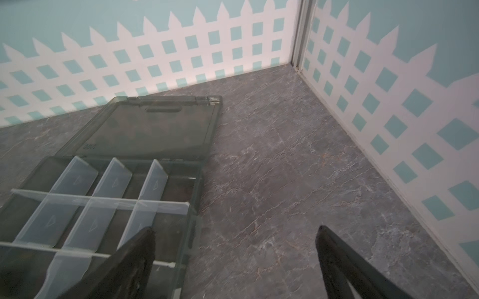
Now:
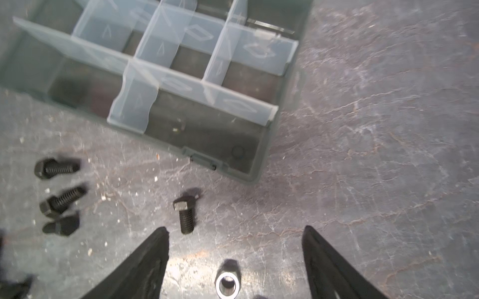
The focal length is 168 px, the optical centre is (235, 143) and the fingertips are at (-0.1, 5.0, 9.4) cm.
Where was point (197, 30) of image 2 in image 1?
[123, 203]
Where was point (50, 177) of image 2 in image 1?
out of view
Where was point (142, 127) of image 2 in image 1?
out of view
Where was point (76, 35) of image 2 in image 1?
[18, 239]
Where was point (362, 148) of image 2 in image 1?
[268, 263]
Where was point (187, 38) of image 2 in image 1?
[120, 206]
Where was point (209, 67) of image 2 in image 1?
[123, 236]
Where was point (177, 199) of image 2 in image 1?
out of view
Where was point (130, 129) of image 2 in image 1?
out of view
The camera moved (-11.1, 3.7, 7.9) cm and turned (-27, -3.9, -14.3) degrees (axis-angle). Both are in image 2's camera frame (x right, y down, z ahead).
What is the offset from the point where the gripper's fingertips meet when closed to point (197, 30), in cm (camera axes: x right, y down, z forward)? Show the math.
Same point in image 1: (123, 203)
Lens distortion: small, but non-square pixels can throw off triangulation
Depth by eye ≈ 18.7 cm
Right of the camera ≈ -4.3 cm
Down from the camera ≈ -11.8 cm
Offset = (right, down, depth) - fingertips = (-4.3, -11.8, 18.7) - (-0.1, 5.0, 9.4) = (-4.2, -16.8, 9.3) cm
Is that point where the fingertips would close? no
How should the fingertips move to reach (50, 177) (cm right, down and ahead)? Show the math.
Same point in image 1: out of view, so can't triangulate
Depth by eye ≈ 19.4 cm
Right of the camera ≈ -21.5 cm
Down from the camera ≈ 3.7 cm
Offset = (right, down, depth) - fingertips = (-21.5, 3.7, 19.4) - (-0.1, 5.0, 9.4) = (-21.4, -1.3, 10.0) cm
Is that point where the fingertips would close? no
